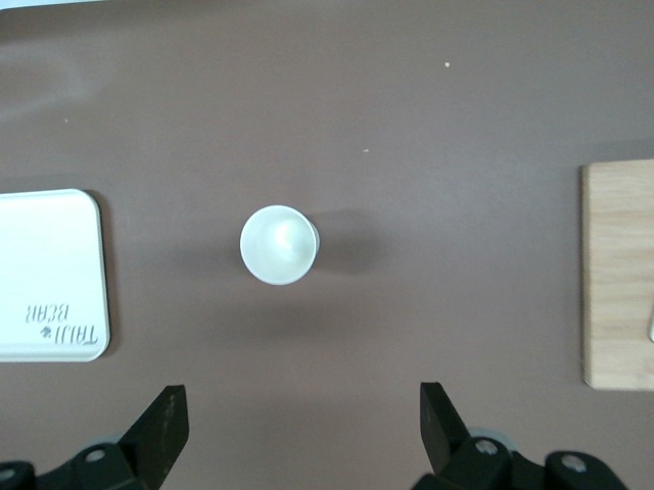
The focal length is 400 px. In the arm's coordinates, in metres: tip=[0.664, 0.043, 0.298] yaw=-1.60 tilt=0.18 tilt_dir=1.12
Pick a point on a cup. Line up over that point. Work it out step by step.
Cup: at (280, 240)
Where the gripper would land: (359, 286)
Error right in the image ≈ -0.086 m
Error up in the image ≈ 0.055 m
Image right, in the arm's axes = (cos(yaw), sin(yaw)) = (cos(-1.60), sin(-1.60)) = (-0.029, -1.000)
Image up, in the arm's axes = (-sin(yaw), cos(yaw)) = (1.000, -0.029)
Move = error right * image right + error up * image up = -0.086 * (-0.029, -1.000) + 0.055 * (1.000, -0.029) = (0.057, 0.084) m
Goal = tip + move = (0.664, 0.043) + (0.057, 0.084) = (0.721, 0.127) m
Distance to move = sqrt(0.057^2 + 0.084^2) = 0.102 m
Lined up before the move (within 0.02 m)? 0.102 >= 0.02, so no
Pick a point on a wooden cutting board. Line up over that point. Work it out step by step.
Wooden cutting board: at (618, 188)
Where the gripper would land: (359, 286)
Error right in the image ≈ 0.268 m
Error up in the image ≈ 0.104 m
Image right, in the arm's axes = (cos(yaw), sin(yaw)) = (cos(-1.60), sin(-1.60)) = (-0.029, -1.000)
Image up, in the arm's axes = (-sin(yaw), cos(yaw)) = (1.000, -0.029)
Move = error right * image right + error up * image up = 0.268 * (-0.029, -1.000) + 0.104 * (1.000, -0.029) = (0.096, -0.271) m
Goal = tip + move = (0.664, 0.043) + (0.096, -0.271) = (0.760, -0.228) m
Distance to move = sqrt(0.096^2 + (-0.271)^2) = 0.288 m
Lined up before the move (within 0.02 m)? 0.288 >= 0.02, so no
